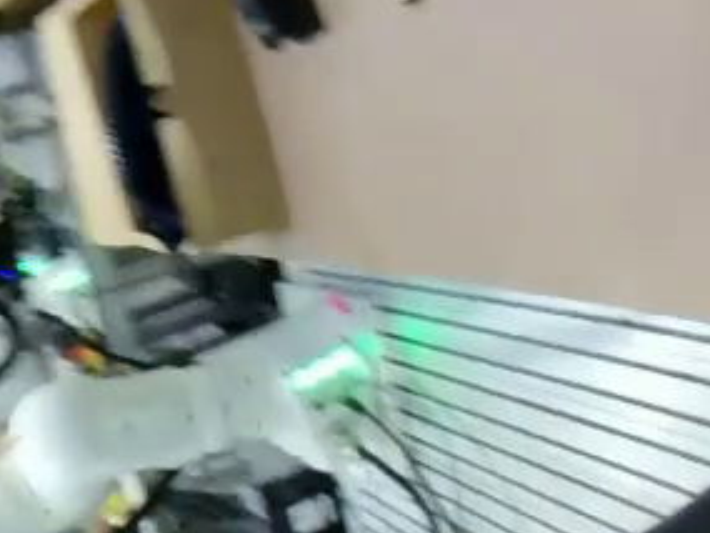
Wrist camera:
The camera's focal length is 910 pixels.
Prompt: what depth is the spot at pixel (626, 131) at
(Unit: millimetres)
Response: 378

Prompt: what depth is the spot at pixel (138, 66) at
(Unit: millimetres)
Response: 690

Prompt: what depth is the spot at pixel (438, 176) at
(Unit: millimetres)
Response: 518

Prompt: what depth is the spot at pixel (311, 389) at
(Unit: millimetres)
Response: 983

Prompt: what depth is the spot at pixel (636, 233) at
(Unit: millimetres)
Response: 392

Prompt: what depth is the spot at pixel (488, 208) at
(Unit: millimetres)
Response: 485

